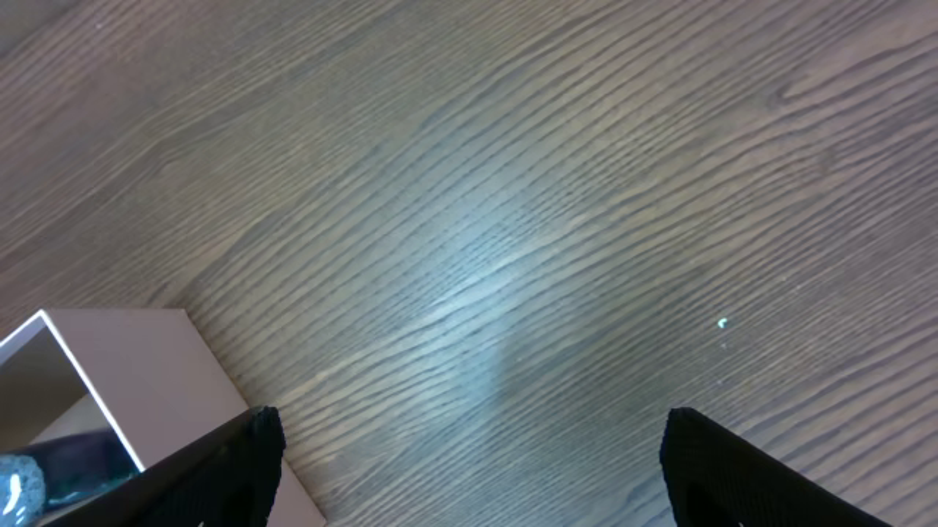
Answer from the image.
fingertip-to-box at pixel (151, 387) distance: 263mm
